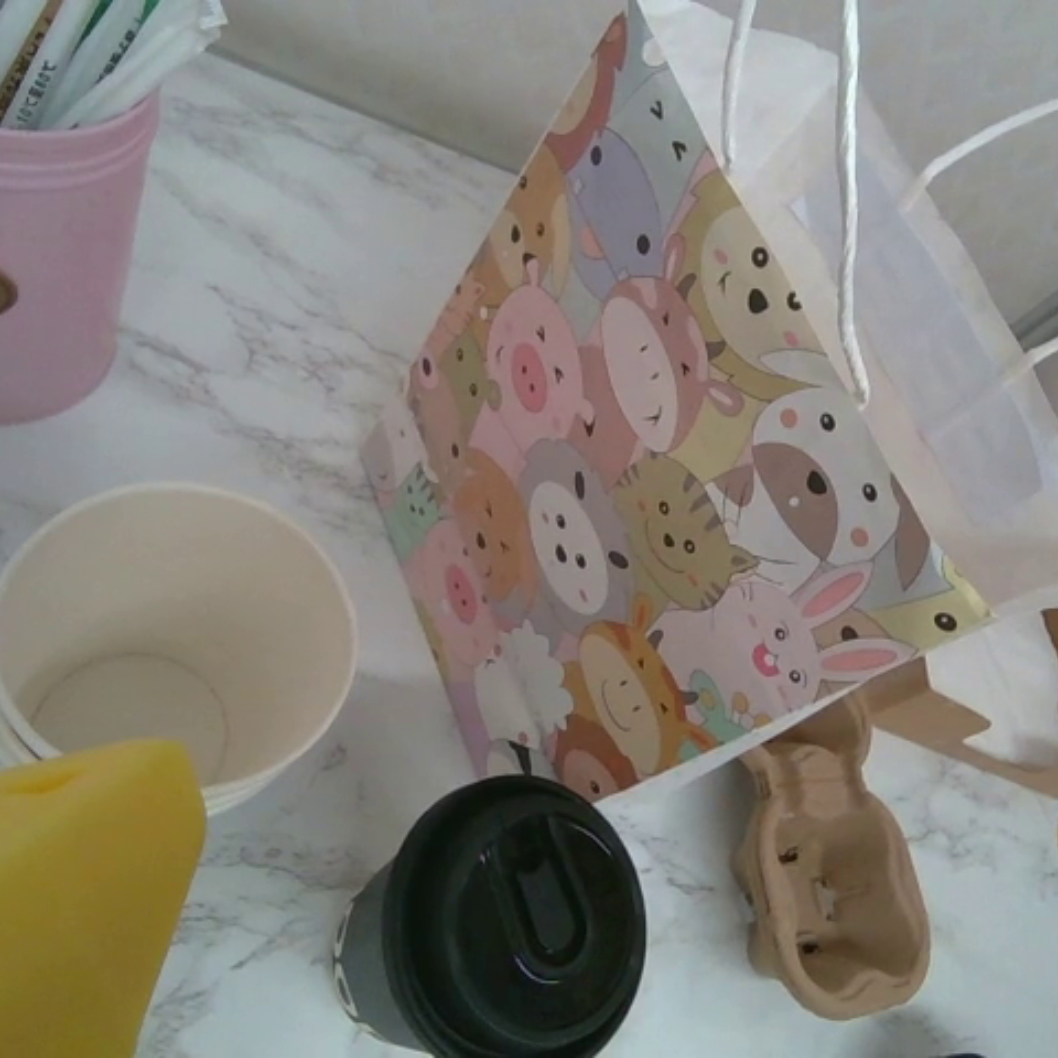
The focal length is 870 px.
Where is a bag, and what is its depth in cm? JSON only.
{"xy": [664, 545], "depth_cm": 28.1}
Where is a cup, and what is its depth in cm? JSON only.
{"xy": [170, 611], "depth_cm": 28.7}
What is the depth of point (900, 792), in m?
0.55
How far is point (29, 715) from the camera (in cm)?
27.7
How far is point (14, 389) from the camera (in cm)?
34.1
